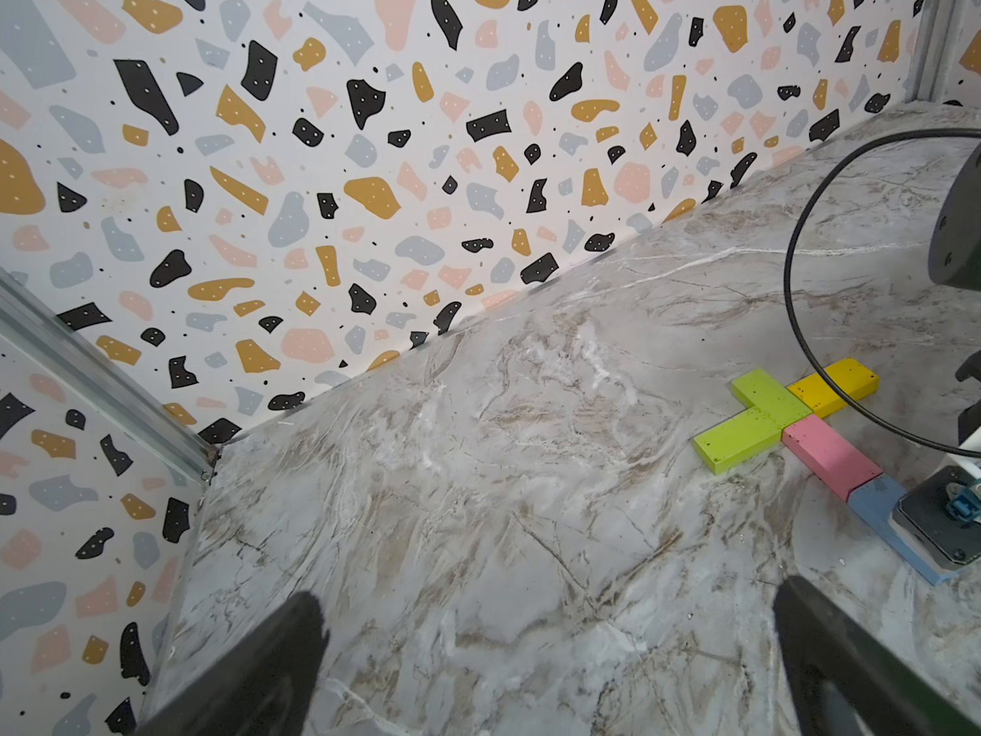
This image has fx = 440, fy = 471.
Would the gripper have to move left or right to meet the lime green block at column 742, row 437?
Right
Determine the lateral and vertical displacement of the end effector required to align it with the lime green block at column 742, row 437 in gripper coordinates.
Right 16.4 centimeters and down 11.6 centimeters
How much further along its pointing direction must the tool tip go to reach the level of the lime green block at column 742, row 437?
About 21.8 centimeters
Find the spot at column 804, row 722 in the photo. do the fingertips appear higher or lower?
Higher
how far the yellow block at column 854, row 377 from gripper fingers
About 36.9 centimeters
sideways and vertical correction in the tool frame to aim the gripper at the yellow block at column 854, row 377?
Right 26.1 centimeters and down 8.2 centimeters
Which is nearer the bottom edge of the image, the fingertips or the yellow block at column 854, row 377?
The fingertips
